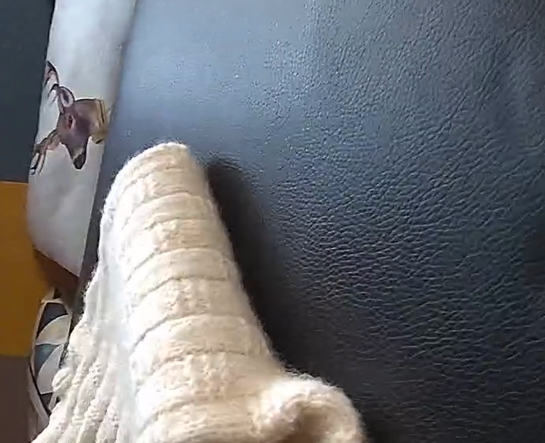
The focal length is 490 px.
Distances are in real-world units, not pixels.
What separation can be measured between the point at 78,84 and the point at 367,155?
1.787ft

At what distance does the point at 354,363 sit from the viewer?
135 mm

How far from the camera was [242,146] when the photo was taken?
191 millimetres

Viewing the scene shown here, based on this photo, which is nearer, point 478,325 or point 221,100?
point 478,325

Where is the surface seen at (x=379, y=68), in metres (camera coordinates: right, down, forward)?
(0.033, -0.045, 0.136)

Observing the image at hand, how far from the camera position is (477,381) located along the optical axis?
102 millimetres

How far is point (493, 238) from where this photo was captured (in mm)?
105

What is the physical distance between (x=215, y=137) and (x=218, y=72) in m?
0.030

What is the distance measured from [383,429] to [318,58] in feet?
0.374

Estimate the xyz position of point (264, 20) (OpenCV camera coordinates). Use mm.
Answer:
(2, -80, 184)

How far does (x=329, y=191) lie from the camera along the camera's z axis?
0.150m

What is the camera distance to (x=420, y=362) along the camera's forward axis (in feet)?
0.382

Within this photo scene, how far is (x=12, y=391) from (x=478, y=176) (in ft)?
3.416

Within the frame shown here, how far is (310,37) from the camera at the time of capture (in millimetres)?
162

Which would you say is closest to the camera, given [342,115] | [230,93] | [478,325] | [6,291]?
[478,325]

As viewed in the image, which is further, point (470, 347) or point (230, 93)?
point (230, 93)

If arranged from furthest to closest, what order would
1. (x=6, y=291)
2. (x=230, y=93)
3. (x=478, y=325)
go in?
1. (x=6, y=291)
2. (x=230, y=93)
3. (x=478, y=325)

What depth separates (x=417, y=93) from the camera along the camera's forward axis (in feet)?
0.411

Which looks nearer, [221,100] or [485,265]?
[485,265]

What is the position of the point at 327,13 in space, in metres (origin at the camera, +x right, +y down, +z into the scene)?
(0.022, -0.071, 0.155)

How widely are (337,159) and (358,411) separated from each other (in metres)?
0.073

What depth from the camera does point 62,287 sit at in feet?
2.775

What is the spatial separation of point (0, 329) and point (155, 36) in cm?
78.9
